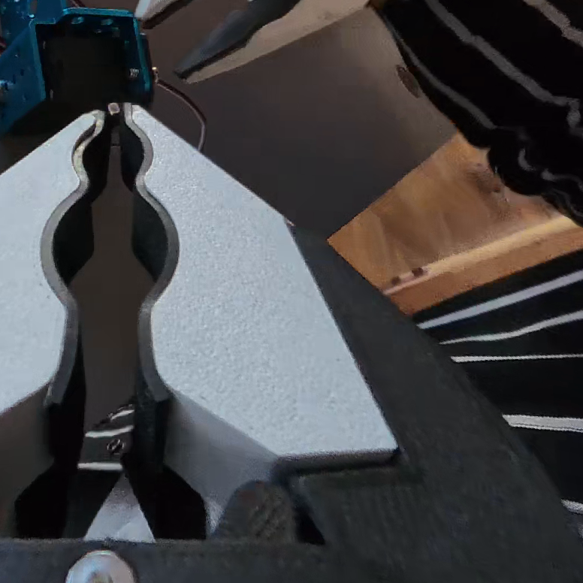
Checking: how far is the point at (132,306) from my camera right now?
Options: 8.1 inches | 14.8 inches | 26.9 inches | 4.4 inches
8.1 inches
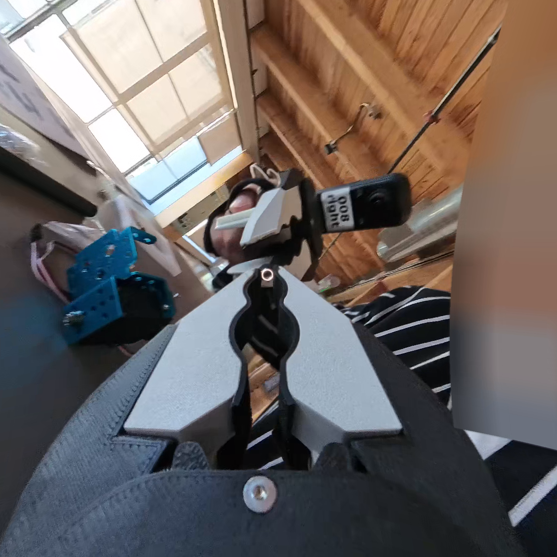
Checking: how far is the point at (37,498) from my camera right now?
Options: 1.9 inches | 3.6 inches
1.9 inches
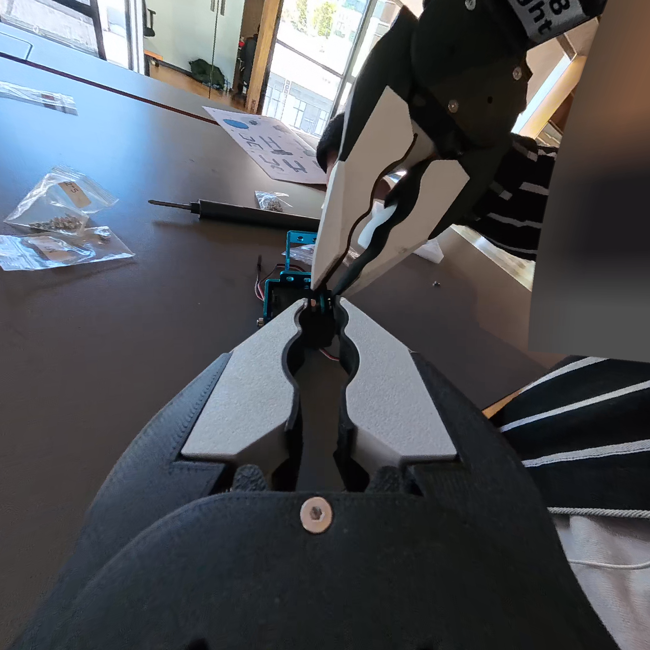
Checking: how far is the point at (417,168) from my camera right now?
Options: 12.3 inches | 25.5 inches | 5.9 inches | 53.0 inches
5.9 inches
